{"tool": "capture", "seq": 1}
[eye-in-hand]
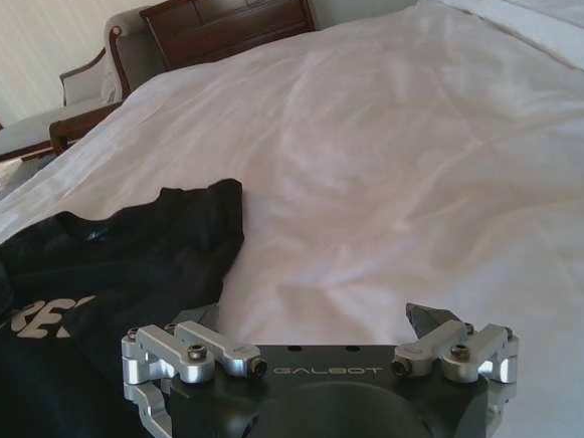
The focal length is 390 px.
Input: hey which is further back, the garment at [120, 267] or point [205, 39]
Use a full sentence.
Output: Seen from the camera, of the garment at [120, 267] and point [205, 39] the further one is point [205, 39].
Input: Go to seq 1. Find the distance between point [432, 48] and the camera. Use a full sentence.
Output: The camera is separated from point [432, 48] by 0.730 m.
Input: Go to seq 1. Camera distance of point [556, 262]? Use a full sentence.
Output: The scene depth at point [556, 262] is 0.262 m.
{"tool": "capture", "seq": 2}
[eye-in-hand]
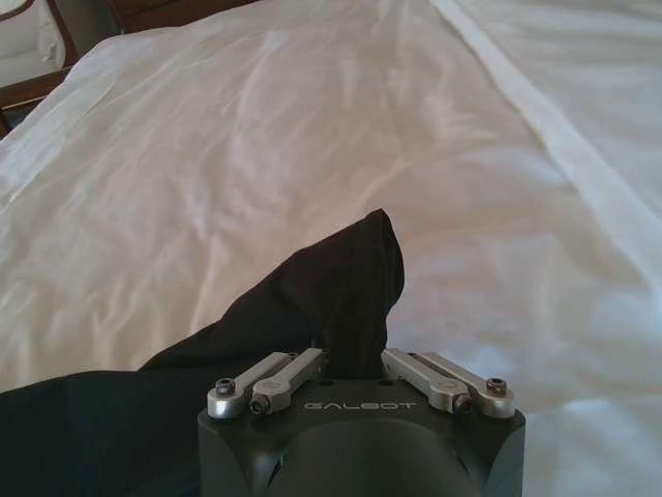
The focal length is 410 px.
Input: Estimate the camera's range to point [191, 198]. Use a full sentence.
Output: The distance between the camera and point [191, 198] comes out to 0.570 m.
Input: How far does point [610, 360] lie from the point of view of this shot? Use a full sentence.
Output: By my estimate, point [610, 360] is 0.273 m from the camera.
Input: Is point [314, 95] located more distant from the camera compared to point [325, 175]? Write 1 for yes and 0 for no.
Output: 1
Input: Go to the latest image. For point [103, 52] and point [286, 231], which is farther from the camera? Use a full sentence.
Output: Given point [103, 52] and point [286, 231], the farther one from the lens is point [103, 52].
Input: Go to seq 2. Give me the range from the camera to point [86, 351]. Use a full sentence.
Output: Point [86, 351] sits 0.420 m from the camera.
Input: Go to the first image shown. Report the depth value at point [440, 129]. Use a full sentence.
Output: By my estimate, point [440, 129] is 0.481 m from the camera.
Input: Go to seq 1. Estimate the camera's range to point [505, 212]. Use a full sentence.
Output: The estimated depth of point [505, 212] from the camera is 0.315 m.
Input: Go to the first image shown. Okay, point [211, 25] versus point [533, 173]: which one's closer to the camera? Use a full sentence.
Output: Between point [211, 25] and point [533, 173], the one more in the foreground is point [533, 173].
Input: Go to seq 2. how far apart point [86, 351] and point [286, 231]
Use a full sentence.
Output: Point [86, 351] and point [286, 231] are 0.247 m apart.
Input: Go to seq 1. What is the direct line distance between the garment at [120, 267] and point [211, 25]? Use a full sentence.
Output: A string stretched from the garment at [120, 267] to point [211, 25] would measure 2.754 m.
